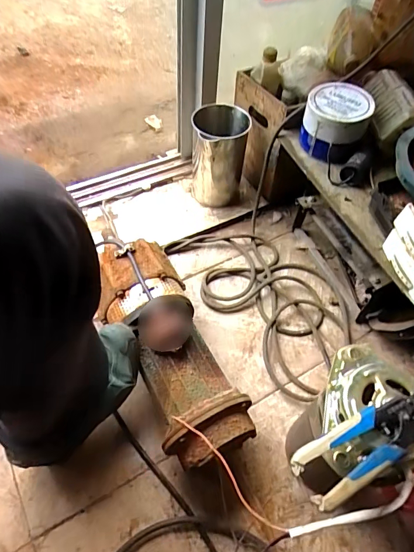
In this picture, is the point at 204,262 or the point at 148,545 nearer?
the point at 148,545

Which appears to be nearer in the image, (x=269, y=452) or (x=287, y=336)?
(x=269, y=452)

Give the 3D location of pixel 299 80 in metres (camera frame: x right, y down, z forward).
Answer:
(0.203, -0.429, 0.841)

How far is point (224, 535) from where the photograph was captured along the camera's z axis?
576 mm

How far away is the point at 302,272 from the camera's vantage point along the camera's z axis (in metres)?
0.880

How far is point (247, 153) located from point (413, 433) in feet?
2.325

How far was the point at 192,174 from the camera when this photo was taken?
1019 millimetres

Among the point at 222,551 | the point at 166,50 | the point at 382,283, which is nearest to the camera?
the point at 222,551

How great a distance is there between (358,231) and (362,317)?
0.216 meters

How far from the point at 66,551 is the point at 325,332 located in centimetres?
58.5

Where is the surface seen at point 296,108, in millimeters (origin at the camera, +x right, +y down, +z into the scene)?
(186, -350, 797)

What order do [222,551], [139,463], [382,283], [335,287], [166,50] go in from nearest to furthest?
[222,551] < [139,463] < [382,283] < [335,287] < [166,50]

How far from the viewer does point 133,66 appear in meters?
1.331

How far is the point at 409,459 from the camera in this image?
16.41 inches

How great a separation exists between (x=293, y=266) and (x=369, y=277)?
0.653 ft

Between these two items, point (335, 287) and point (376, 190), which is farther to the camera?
point (335, 287)

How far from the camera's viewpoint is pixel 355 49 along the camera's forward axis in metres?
0.787

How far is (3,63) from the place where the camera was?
1.283 m

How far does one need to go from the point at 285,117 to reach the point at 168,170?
364mm

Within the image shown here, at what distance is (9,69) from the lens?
4.117ft

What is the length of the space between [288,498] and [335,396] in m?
0.255

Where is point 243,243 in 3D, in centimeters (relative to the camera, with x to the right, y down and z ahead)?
(8.8, -7.8, 91.7)

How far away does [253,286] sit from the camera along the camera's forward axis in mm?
838
